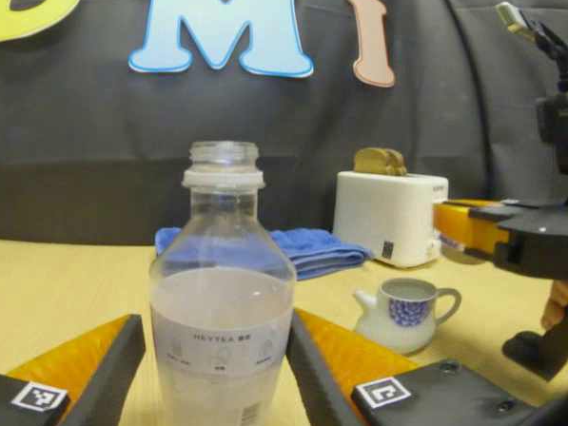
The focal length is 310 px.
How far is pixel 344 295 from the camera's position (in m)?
0.410

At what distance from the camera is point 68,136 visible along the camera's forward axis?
0.423m

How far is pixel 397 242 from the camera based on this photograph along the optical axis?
1.571ft

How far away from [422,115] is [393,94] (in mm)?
104

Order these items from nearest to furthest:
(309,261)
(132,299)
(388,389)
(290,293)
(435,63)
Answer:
(388,389) < (290,293) < (132,299) < (309,261) < (435,63)

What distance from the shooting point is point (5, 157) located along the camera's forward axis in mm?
383

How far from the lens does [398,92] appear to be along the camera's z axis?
65.0 cm

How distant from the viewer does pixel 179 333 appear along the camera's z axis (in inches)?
4.33

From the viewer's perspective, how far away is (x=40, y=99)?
0.387 meters

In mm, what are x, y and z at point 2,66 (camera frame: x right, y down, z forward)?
(-538, -332, 335)

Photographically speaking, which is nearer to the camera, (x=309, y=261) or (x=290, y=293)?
(x=290, y=293)

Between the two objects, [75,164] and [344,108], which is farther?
[344,108]

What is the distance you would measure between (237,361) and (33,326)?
0.279 meters

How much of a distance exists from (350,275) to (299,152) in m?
0.276

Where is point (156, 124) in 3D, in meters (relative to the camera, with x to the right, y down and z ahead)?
(-0.218, -0.178, 0.475)

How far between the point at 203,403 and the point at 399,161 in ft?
1.752

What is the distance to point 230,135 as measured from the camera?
20.62 inches

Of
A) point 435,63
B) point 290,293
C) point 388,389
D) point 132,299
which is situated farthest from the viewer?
point 435,63

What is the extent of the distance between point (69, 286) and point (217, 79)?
472 millimetres

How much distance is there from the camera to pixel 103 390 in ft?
0.247

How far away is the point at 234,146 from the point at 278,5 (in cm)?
60.7

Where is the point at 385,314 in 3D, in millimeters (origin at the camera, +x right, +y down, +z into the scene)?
(99, 105, 257)
